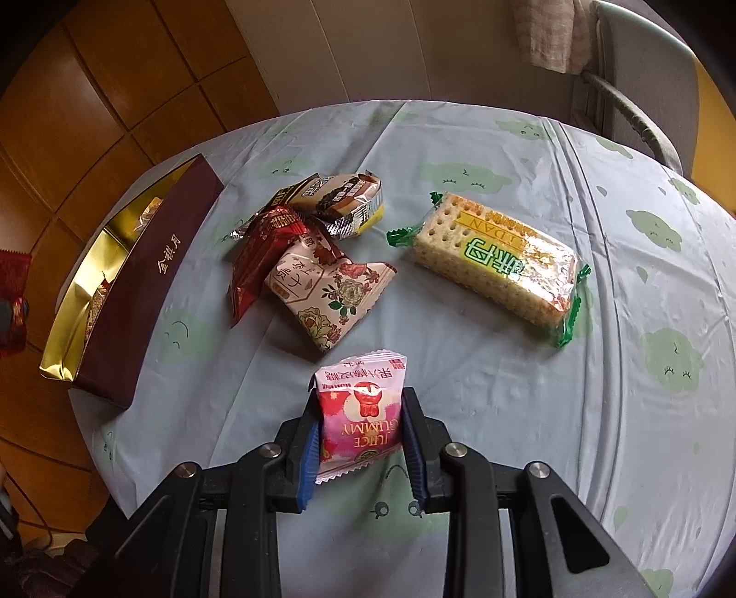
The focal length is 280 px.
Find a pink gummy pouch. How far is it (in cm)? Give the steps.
Pixel: (361, 416)
Endpoints: (321, 417), (400, 416)
Size in pixels = sqrt((400 - 321)^2 + (417 - 416)^2) = 79 px
True size: about 2.8 cm
Depth = focal length * true size / size in pixels = 280 * 2.8 / 79 = 9.9 cm
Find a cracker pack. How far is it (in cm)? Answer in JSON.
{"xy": [494, 261], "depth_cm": 12.3}
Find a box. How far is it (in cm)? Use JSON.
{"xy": [151, 284], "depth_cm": 18.3}
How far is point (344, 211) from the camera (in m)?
0.138
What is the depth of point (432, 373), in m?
0.124
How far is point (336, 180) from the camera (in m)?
0.157
